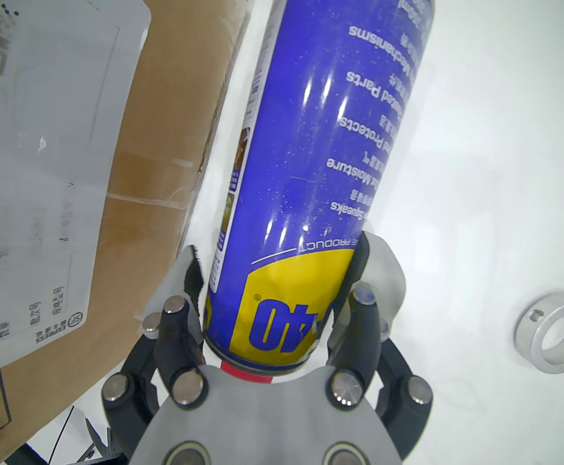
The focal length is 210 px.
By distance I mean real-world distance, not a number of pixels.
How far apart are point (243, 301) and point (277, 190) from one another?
4.7 centimetres

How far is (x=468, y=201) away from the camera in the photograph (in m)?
0.128

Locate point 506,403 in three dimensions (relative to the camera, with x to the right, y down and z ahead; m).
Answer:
(0.166, 0.126, 0.140)

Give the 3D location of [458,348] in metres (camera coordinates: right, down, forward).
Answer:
(0.122, 0.081, 0.142)

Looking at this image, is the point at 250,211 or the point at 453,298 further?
the point at 453,298

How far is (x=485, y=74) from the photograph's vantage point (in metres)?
0.116

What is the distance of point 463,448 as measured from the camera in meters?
0.150

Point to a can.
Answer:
[326, 132]

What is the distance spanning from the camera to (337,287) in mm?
86

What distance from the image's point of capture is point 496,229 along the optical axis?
0.128 meters

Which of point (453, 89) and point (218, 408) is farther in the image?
point (453, 89)

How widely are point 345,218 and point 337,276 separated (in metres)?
0.023

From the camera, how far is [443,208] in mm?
132

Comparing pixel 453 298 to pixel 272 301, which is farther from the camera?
pixel 453 298

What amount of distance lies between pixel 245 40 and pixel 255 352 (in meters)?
0.191

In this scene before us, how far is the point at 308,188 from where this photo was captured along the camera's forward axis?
0.249 ft

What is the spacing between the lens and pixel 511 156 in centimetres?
12.1

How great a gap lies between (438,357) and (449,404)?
42 millimetres
